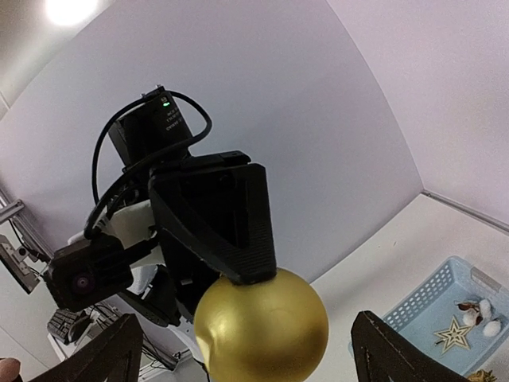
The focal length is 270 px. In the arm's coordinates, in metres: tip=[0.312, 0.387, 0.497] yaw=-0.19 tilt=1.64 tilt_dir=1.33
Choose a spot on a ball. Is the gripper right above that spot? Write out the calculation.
Ball: pixel (262, 326)
Spot straight below the gripper: (247, 330)
Offset right in the picture ≈ 0.011 m
Offset up in the picture ≈ -0.008 m
Picture right, in the arm's axes = (cos(yaw), sin(yaw)) = (cos(-0.19), sin(-0.19)) = (0.982, -0.189)
Picture up, in the arm's axes = (-sin(yaw), cos(yaw)) = (0.189, 0.982)
Move = offset right * picture right + offset up * picture up = 0.011 * (0.982, -0.189) + (-0.008) * (0.189, 0.982) = (0.009, -0.010) m
Goal = tip + move = (0.312, 0.387) + (0.009, -0.010) = (0.321, 0.377) m
Length of the move = sqrt(0.009^2 + (-0.010)^2) = 0.013 m
Lined up (within 0.02 m)? 0.013 < 0.02, so yes
